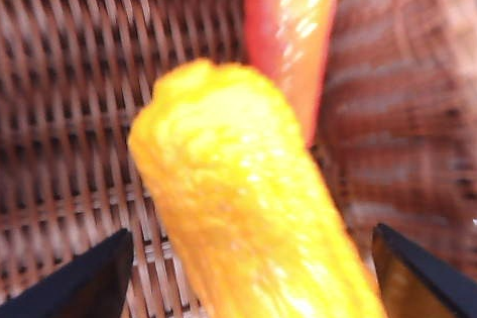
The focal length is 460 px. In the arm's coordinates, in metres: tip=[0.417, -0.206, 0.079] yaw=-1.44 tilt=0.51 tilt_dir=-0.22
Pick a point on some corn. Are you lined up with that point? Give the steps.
Corn: pixel (256, 239)
Where the gripper would land: (258, 238)
Offset right in the image ≈ -0.002 m
Offset up in the image ≈ 0.000 m
Image right, in the arm's axes = (cos(yaw), sin(yaw)) = (cos(-1.44), sin(-1.44)) = (0.130, -0.991)
Image up, in the arm's axes = (-sin(yaw), cos(yaw)) = (0.991, 0.130)
Move = offset right · image right + offset up · image up = -0.002 · (0.130, -0.991) + 0.000 · (0.991, 0.130) = (0.000, 0.002) m
Goal = tip + move = (0.417, -0.206) + (0.000, 0.002) = (0.417, -0.204) m
Distance to move = √(0.000² + 0.002²) = 0.002 m
Lined up (within 0.02 m)? 0.002 < 0.02, so yes
